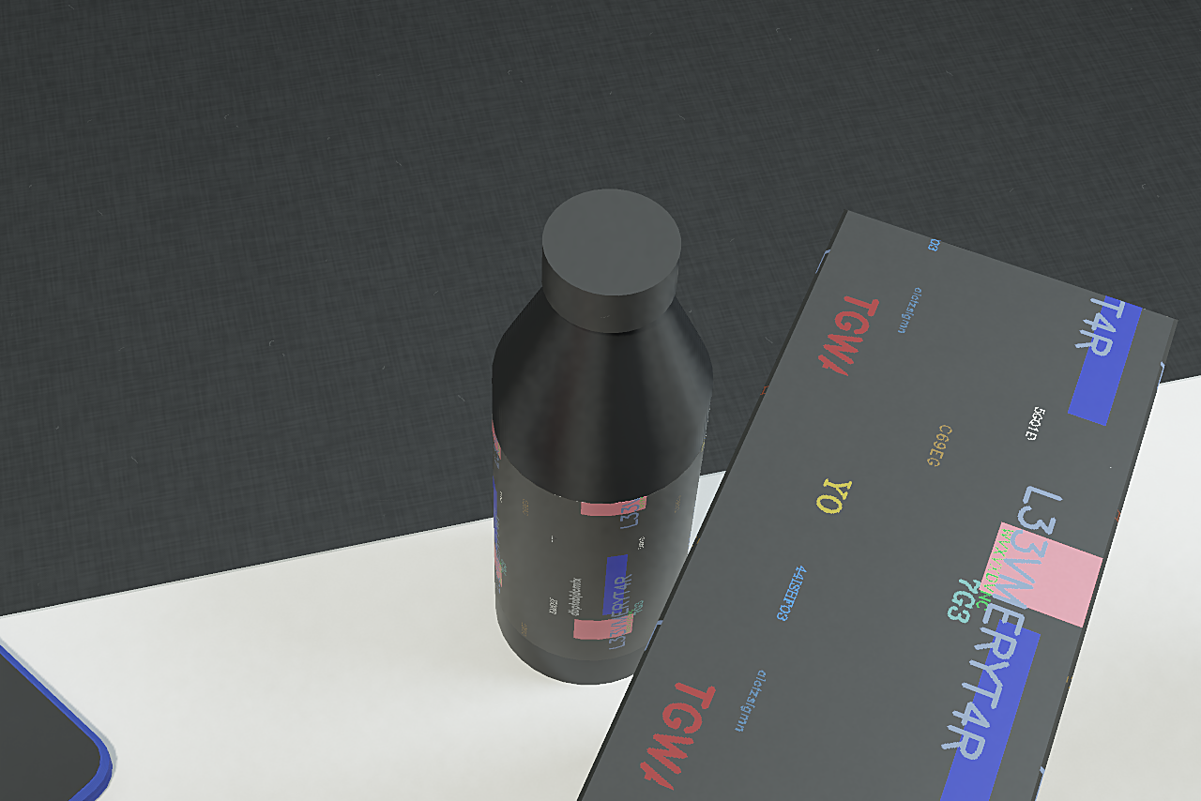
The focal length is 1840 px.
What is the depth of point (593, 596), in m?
0.469
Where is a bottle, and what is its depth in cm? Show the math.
Position in the image: (597, 441)
Edges: (493, 436), (705, 436)
Apparent size = 705 - 493 = 212 px
Physical size ≈ 5.0 cm
Distance from the camera = focal length × physical size / apparent size = 1840 × 5.0 / 212 = 43.4 cm
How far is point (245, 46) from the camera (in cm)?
155.9
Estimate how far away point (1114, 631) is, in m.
0.527
